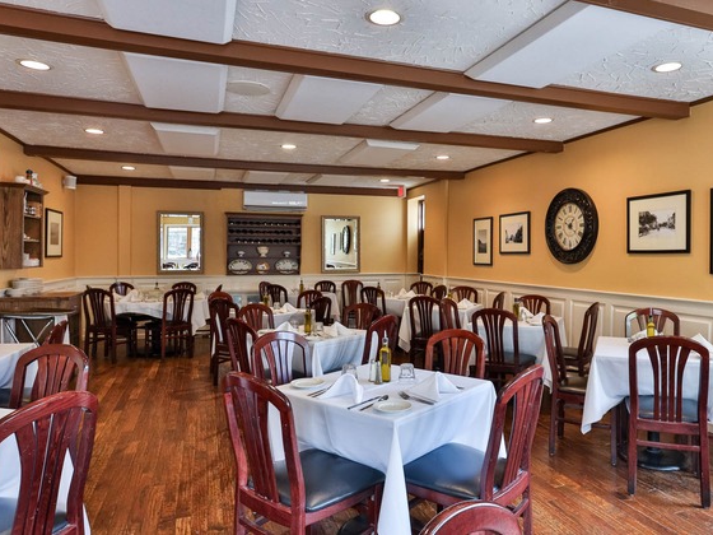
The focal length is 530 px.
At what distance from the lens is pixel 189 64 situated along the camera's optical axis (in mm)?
3617

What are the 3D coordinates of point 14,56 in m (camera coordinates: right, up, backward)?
(-2.21, 1.37, -3.72)

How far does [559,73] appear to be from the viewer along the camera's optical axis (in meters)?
3.40

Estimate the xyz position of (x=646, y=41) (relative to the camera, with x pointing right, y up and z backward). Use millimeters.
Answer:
(1734, 1356, -3017)

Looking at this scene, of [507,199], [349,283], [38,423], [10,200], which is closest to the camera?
[38,423]

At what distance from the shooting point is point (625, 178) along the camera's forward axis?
194 inches

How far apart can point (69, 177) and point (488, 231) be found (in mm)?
6093

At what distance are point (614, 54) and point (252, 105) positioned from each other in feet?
9.55

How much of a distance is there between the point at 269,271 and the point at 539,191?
531 cm

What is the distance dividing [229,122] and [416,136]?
5.96ft

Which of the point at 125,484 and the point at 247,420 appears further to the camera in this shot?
the point at 125,484

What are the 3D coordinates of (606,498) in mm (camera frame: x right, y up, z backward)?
(1442, -1334, -2929)

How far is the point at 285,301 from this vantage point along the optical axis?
8389mm

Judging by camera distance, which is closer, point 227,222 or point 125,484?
point 125,484

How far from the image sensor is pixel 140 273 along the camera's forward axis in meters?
9.29

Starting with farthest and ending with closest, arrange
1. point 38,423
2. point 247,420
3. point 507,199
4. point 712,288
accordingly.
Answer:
1. point 507,199
2. point 712,288
3. point 247,420
4. point 38,423

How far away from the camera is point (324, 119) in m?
4.87

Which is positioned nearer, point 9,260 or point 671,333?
point 671,333

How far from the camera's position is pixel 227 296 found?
255 inches

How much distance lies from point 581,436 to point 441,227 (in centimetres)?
529

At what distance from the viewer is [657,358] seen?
288cm

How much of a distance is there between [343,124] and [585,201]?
2.66m

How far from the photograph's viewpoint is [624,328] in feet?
16.1
